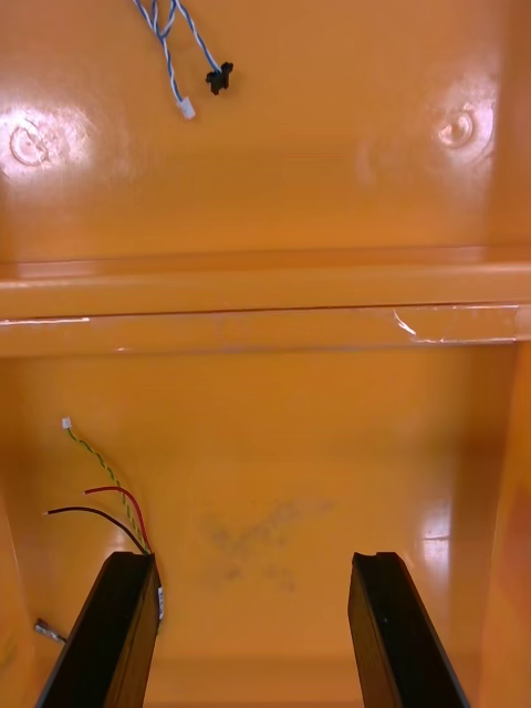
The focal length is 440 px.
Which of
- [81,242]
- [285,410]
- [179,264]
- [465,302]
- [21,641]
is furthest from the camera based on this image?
[21,641]

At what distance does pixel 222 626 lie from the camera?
28.5 centimetres

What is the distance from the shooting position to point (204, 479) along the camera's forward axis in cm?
25.8

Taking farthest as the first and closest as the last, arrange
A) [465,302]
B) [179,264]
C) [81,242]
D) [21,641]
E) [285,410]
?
[21,641] → [285,410] → [81,242] → [179,264] → [465,302]

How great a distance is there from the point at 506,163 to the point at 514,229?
0.033m

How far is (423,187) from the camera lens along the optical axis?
0.712 ft

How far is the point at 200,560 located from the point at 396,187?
243 mm

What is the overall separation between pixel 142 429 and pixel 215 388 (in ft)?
0.162

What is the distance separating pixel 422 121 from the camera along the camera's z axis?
20.9cm

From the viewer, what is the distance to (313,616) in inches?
11.13

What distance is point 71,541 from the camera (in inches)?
10.63

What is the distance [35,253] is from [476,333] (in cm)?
21.4

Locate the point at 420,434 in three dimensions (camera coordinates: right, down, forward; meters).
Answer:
(0.095, 0.046, 0.251)

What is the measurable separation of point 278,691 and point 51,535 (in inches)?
7.45

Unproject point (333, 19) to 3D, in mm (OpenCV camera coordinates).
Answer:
(36, -154, 199)

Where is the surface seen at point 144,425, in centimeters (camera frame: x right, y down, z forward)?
(-6.4, 4.1, 25.0)

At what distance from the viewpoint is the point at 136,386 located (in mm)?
244

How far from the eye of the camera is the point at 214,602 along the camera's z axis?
280 millimetres

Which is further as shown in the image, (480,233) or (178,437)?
(178,437)

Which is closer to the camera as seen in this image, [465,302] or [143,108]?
[465,302]

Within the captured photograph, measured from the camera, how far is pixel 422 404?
0.808 ft

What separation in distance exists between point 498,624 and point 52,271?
330 mm

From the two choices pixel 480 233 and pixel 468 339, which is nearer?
pixel 468 339
